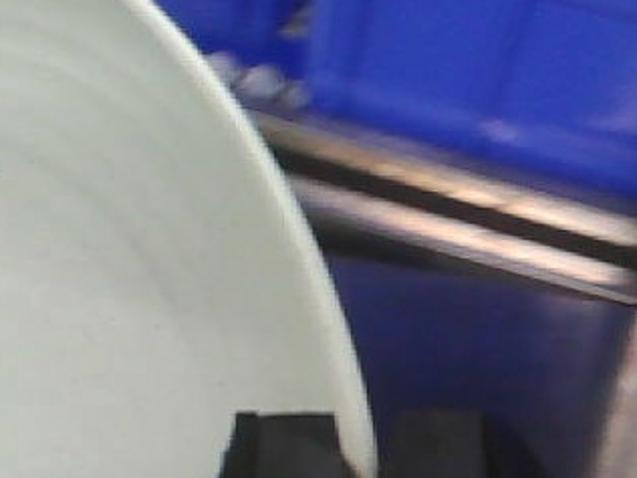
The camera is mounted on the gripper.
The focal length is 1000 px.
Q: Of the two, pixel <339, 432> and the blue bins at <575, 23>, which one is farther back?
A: the blue bins at <575, 23>
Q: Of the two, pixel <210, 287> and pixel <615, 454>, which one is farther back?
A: pixel <615, 454>
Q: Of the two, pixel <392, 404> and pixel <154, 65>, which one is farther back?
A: pixel <392, 404>
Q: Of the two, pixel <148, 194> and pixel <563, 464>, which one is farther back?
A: pixel <563, 464>
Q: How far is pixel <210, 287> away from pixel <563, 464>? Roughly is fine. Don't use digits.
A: four hundred thirty-three millimetres
